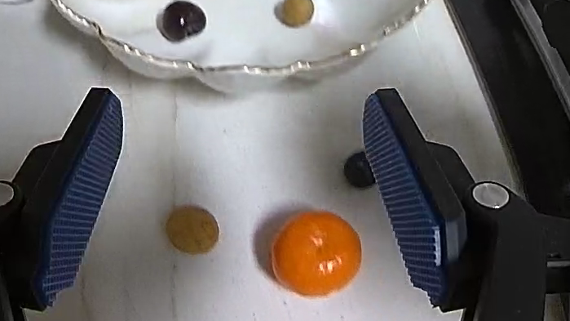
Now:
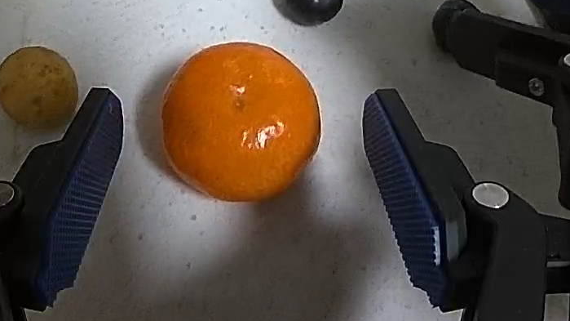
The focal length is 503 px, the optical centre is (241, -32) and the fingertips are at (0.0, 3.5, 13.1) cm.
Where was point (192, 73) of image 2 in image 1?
[292, 232]
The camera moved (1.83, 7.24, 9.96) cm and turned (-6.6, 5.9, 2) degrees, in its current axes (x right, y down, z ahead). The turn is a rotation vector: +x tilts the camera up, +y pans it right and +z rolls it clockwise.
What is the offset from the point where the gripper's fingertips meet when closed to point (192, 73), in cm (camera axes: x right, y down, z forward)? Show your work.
Match in image 1: (292, 232)
Lens distortion: too large to triangulate
Estimated depth ~ 13.2 cm
Right of the camera = (x - centre x) * depth / focal length = (192 - 241) * 13.2 / 503 = -1.3 cm
Down from the camera = (y - centre y) * depth / focal length = (73 - (-32)) * 13.2 / 503 = 2.8 cm
Offset = (right, down, depth) - fingertips = (-1.3, 2.8, 13.2) - (0.0, 3.5, 13.1) = (-1.3, -0.7, 0.1) cm
If I closed now, would that point be between the fingertips? yes
